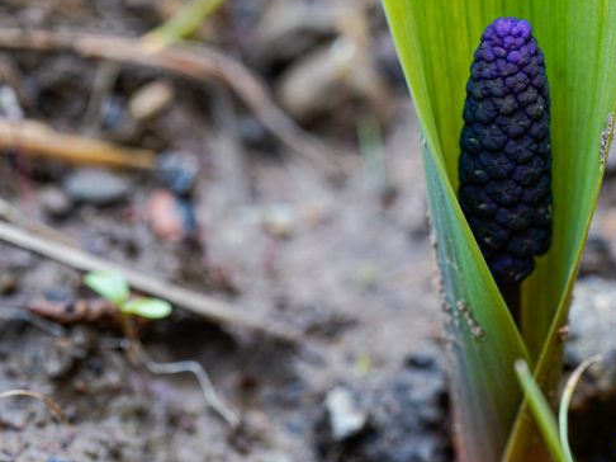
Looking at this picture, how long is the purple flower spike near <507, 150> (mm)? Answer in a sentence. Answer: Based on the photo, the length of the purple flower spike near <507, 150> is estimated at 25 millimetres.
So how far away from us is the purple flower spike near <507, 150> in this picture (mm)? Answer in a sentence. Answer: Along the camera's viewing axis, the purple flower spike near <507, 150> is 180 millimetres out.
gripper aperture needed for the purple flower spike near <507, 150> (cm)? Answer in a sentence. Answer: Width-wise, the purple flower spike near <507, 150> comes in at 0.8 centimetres.
